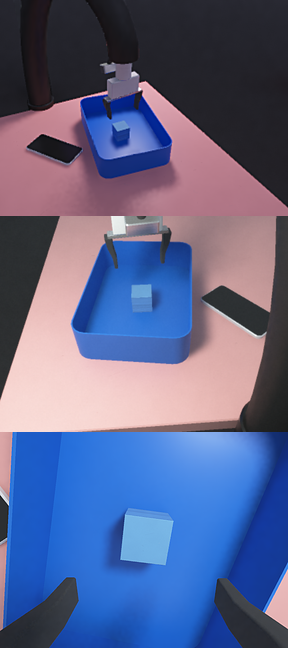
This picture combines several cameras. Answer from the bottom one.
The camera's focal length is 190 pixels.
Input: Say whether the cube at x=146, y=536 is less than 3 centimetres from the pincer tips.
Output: no
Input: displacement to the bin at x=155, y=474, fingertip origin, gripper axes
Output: 0.9 centimetres to the right, 6.6 centimetres up, 9.9 centimetres forward
